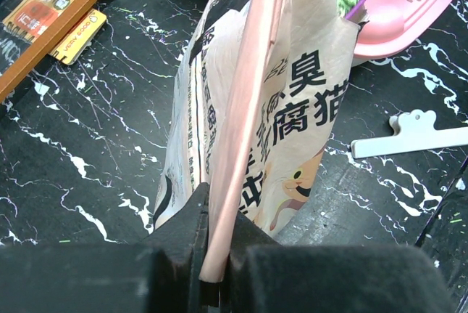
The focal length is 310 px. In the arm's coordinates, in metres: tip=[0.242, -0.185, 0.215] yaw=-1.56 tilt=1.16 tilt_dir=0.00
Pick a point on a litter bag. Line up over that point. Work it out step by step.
Litter bag: at (260, 85)
Where the gripper would land: (212, 191)
Offset right in the picture ~ 0.013 m
Offset up in the picture ~ 0.019 m
Picture right, in the arm's axes = (cos(yaw), sin(yaw)) = (cos(-1.56), sin(-1.56)) = (0.011, -1.000)
Picture up, in the arm's axes = (-sin(yaw), cos(yaw)) = (1.000, 0.011)
Move = offset right * picture right + offset up * picture up = 0.013 * (0.011, -1.000) + 0.019 * (1.000, 0.011) = (0.019, -0.013) m
Goal = tip + move = (0.242, -0.185) + (0.019, -0.013) = (0.261, -0.198) m
Distance to move = sqrt(0.019**2 + (-0.013)**2) = 0.023 m
Lined up to begin with (within 0.02 m)? 0.023 >= 0.02, so no
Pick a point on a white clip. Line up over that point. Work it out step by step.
White clip: at (416, 136)
Where the gripper would land: (212, 191)
Offset right in the picture ~ 0.232 m
Offset up in the picture ~ 0.092 m
Picture right, in the arm's axes = (cos(yaw), sin(yaw)) = (cos(-1.56), sin(-1.56)) = (0.011, -1.000)
Picture up, in the arm's axes = (-sin(yaw), cos(yaw)) = (1.000, 0.011)
Move = offset right * picture right + offset up * picture up = 0.232 * (0.011, -1.000) + 0.092 * (1.000, 0.011) = (0.095, -0.231) m
Goal = tip + move = (0.242, -0.185) + (0.095, -0.231) = (0.337, -0.416) m
Distance to move = sqrt(0.095**2 + (-0.231)**2) = 0.250 m
Lined up to begin with (within 0.02 m)? 0.250 >= 0.02, so no
